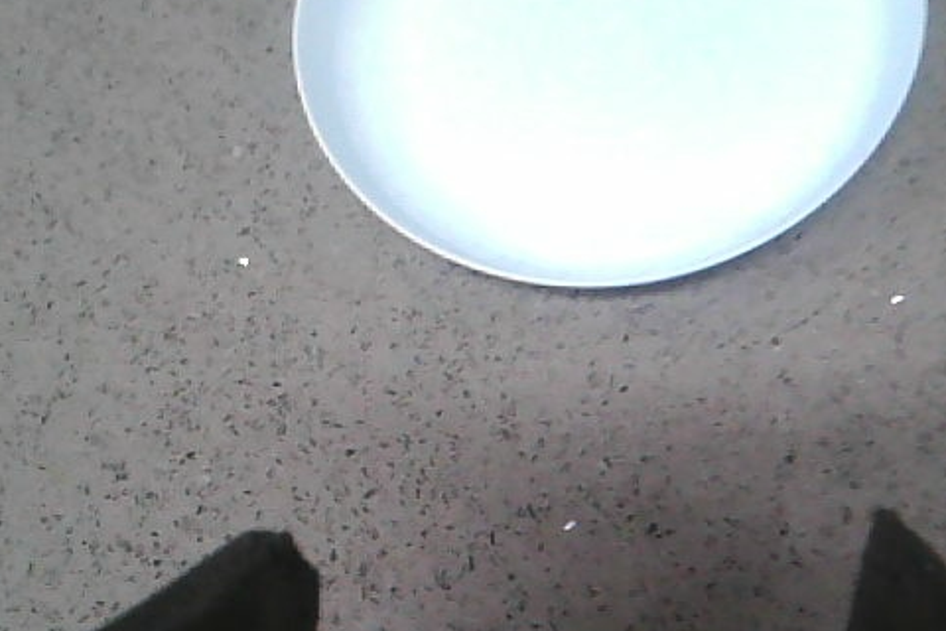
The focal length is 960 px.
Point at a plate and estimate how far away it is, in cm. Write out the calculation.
Pixel: (566, 121)
Opposite edges: (310, 121), (891, 121)
Apparent span = 891 - 310 = 581 px
Real span ~ 16.5 cm
Depth = focal length * real span / apparent span = 960 * 16.5 / 581 = 27.3 cm
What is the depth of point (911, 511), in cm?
24.8
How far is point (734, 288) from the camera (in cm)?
27.3
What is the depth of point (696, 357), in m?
0.268
